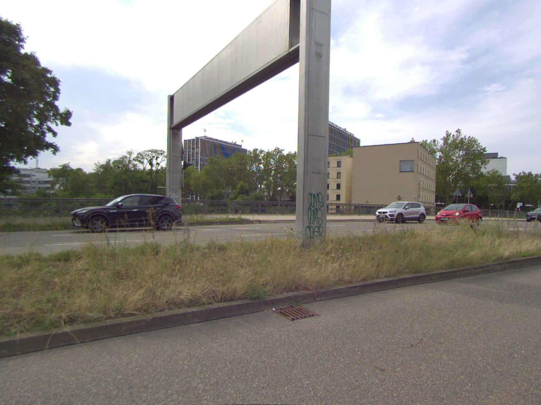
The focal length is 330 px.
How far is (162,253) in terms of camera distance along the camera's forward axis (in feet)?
20.2

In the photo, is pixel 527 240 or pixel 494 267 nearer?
pixel 494 267

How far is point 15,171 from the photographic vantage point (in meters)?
22.2

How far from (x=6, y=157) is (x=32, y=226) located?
10.9m

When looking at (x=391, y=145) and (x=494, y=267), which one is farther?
(x=391, y=145)

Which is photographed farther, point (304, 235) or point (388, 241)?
point (388, 241)

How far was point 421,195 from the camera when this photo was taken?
73167 mm

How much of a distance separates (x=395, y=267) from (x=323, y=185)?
8.86 feet

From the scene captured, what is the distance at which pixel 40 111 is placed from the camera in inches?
809

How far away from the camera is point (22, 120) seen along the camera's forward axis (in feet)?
69.7

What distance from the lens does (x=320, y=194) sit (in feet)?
28.1

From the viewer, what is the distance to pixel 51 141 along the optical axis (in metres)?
21.5

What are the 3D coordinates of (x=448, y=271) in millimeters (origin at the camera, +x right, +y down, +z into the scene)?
(3874, 1442, 7336)

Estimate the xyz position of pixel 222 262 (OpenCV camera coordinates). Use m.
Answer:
(-0.84, 1.01, 5.80)

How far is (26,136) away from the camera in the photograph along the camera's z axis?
19.5 m

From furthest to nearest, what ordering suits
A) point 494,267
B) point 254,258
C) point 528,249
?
1. point 528,249
2. point 494,267
3. point 254,258

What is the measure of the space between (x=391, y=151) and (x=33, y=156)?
61.7 metres

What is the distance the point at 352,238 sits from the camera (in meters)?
9.60

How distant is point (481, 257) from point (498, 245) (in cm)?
143

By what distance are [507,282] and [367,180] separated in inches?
2582

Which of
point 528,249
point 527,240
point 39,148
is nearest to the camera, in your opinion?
point 528,249

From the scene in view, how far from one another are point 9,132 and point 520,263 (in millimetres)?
26674

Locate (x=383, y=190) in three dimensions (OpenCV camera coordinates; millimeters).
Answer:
(23007, -2398, 68678)
